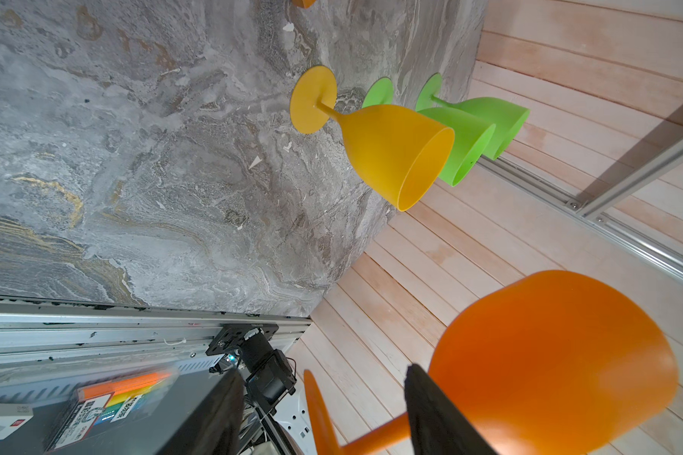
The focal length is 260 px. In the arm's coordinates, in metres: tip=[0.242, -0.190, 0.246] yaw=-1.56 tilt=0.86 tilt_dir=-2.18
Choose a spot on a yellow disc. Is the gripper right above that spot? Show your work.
Yellow disc: at (314, 89)
Spot straight below the gripper: (118, 119)
Gap right in the image ≈ 0.190 m
Gap up in the image ≈ -0.037 m (measured in the arm's xy plane; from this camera angle, the point appears above the landing spot)
Image right, in the arm's axes = (cos(yaw), sin(yaw)) = (cos(-1.56), sin(-1.56)) = (0.011, -1.000)
Image up, in the arm's axes = (-sin(yaw), cos(yaw)) = (1.000, 0.011)
Move = gap right × image right + gap up × image up = 0.190 × (0.011, -1.000) + (-0.037) × (1.000, 0.011) = (-0.035, -0.190) m
New position = tip + move = (0.242, -0.190) + (-0.035, -0.190) = (0.207, -0.380) m
Distance to move = √((-0.035)² + (-0.190)²) = 0.193 m
Lined up (within 0.02 m)? 0.193 ≥ 0.02, so no
